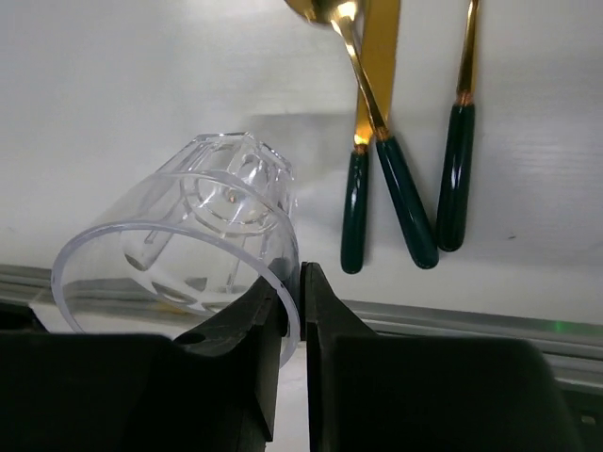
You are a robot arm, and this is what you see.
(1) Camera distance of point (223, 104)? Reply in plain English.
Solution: 21.0 cm.
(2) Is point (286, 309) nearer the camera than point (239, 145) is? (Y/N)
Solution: Y
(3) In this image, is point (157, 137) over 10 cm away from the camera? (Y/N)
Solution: Y
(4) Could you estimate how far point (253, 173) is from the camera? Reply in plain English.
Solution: Roughly 20.9 cm from the viewpoint.
